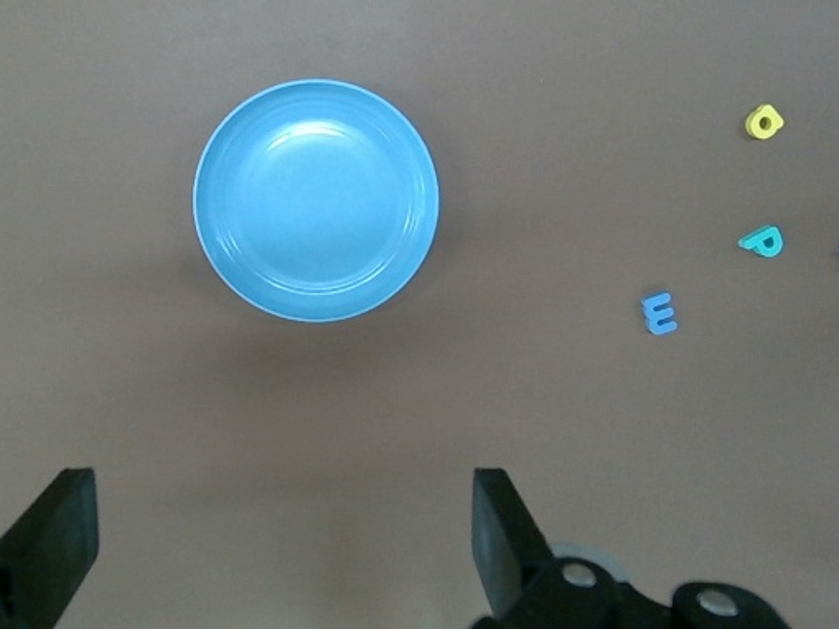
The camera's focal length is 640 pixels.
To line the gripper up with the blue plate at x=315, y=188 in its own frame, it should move 0.1 centimetres right and 7.3 centimetres up.
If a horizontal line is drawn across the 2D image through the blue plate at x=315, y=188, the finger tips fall below it.
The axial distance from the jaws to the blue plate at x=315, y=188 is 37.6 centimetres.
